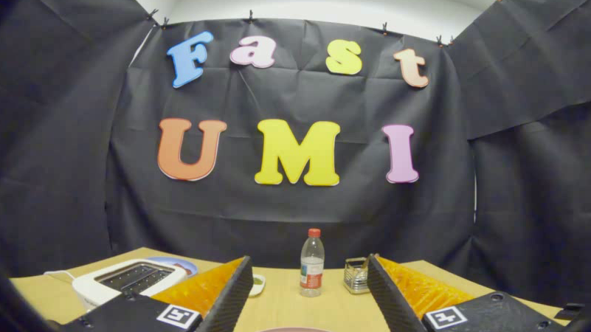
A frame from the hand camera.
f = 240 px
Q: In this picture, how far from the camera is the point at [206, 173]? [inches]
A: About 37.8 inches.
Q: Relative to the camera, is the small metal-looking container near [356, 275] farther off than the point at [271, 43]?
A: No.
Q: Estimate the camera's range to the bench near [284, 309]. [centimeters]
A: About 48.5 centimeters.
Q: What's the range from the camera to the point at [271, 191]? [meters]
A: About 0.978 meters.
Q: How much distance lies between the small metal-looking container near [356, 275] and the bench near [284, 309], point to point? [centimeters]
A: About 22.1 centimeters.
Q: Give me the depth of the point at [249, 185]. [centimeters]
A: About 97.4 centimeters.
